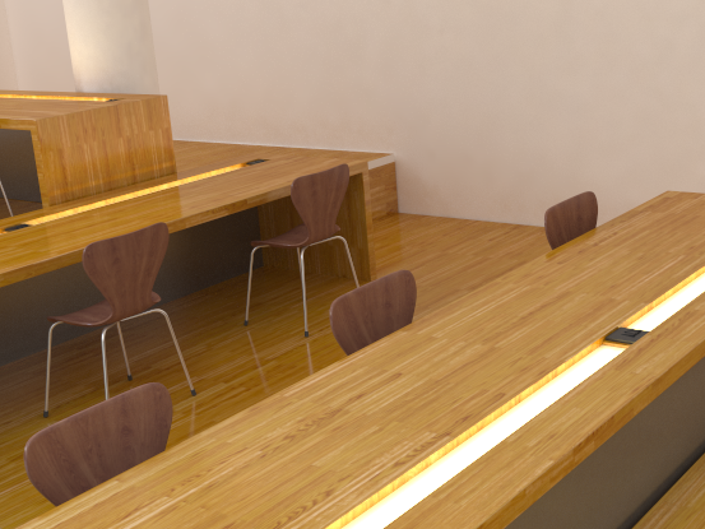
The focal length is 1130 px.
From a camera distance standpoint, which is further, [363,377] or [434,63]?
[434,63]

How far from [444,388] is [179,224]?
222 cm

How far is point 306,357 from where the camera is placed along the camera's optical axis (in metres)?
4.68

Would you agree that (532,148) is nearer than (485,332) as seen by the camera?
No

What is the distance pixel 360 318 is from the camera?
315 centimetres

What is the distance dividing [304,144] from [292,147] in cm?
10

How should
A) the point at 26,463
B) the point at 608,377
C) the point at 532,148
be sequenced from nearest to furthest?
the point at 26,463
the point at 608,377
the point at 532,148

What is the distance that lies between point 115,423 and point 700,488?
139 cm

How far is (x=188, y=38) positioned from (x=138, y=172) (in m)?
2.66

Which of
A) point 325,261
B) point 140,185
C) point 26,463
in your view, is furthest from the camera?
point 325,261

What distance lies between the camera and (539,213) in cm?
645

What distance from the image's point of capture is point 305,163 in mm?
5582

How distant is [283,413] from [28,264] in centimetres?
183

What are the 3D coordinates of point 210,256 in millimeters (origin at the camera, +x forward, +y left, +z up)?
(5792, 715, 39)

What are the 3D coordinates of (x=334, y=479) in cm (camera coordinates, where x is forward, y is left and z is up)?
(222, 3, -42)

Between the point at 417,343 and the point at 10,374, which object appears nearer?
the point at 417,343

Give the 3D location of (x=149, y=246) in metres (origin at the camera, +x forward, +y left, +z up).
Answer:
(4.12, 0.73, 0.06)

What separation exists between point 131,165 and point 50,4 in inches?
149

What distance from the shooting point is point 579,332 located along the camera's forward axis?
2921mm

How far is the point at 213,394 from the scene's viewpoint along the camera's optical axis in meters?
4.37

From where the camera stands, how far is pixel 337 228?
512 centimetres

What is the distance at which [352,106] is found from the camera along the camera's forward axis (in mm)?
7107

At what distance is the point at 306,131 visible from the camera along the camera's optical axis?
24.3 feet
